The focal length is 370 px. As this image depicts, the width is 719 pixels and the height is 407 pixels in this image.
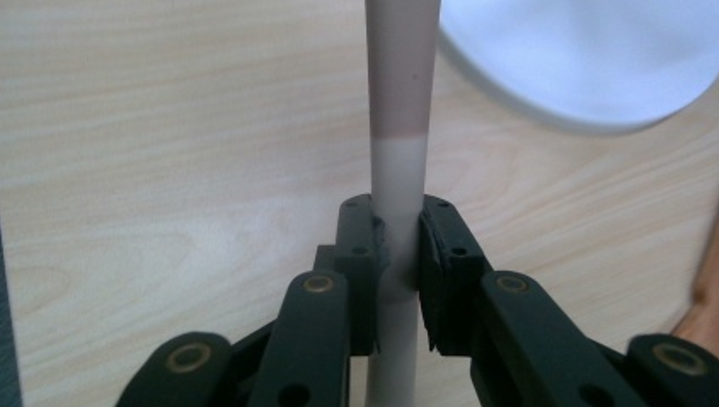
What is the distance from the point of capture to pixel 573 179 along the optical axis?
19.9 centimetres

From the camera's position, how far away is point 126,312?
0.16 meters

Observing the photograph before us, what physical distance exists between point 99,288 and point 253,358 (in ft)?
0.42

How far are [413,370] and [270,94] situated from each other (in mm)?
144

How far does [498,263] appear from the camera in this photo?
18.3 cm

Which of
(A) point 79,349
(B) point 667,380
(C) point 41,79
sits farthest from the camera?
(C) point 41,79

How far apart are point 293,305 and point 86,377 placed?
140mm

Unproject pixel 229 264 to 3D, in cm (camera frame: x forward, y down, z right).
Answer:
(16.6, 2.8, -5.8)

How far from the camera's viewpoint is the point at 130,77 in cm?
17.9

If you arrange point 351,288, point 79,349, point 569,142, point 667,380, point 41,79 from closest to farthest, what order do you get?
point 667,380, point 351,288, point 79,349, point 41,79, point 569,142

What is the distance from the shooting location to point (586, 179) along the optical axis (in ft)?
0.66

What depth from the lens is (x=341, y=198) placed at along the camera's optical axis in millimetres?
180

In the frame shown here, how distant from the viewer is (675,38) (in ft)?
0.71

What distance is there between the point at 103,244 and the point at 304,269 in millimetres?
88

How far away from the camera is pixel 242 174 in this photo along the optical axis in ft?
0.58

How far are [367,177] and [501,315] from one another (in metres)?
0.13

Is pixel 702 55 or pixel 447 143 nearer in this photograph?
pixel 447 143

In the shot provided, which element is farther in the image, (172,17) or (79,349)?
(172,17)

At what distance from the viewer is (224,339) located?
6.0 cm

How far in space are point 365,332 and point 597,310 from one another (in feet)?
0.53

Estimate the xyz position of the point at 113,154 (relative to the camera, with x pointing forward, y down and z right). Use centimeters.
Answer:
(17.0, -2.3, -11.4)

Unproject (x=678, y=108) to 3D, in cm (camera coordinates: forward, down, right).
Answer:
(20.6, -5.4, 18.0)

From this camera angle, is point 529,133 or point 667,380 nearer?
point 667,380
